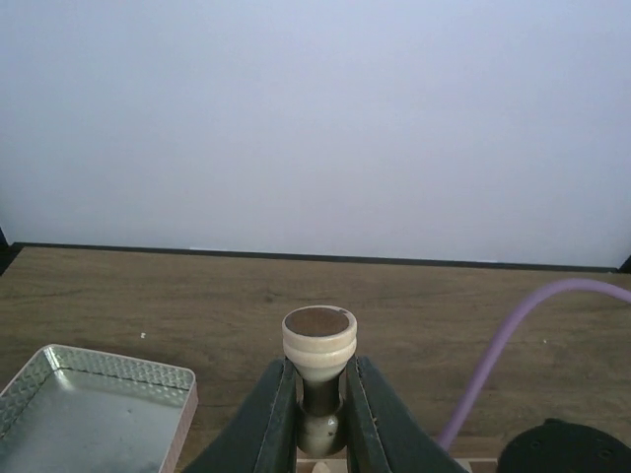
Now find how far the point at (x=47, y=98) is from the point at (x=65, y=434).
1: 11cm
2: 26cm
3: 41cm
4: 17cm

3

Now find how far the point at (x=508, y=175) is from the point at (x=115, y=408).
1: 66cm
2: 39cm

1

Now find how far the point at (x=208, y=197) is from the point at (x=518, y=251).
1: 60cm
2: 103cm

1

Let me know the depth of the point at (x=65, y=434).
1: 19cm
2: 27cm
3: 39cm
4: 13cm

3

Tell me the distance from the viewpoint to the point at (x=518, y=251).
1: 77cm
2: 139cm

1

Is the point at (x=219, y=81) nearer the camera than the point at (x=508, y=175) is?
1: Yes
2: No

1

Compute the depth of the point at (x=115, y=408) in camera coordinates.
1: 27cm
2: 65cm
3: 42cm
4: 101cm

3

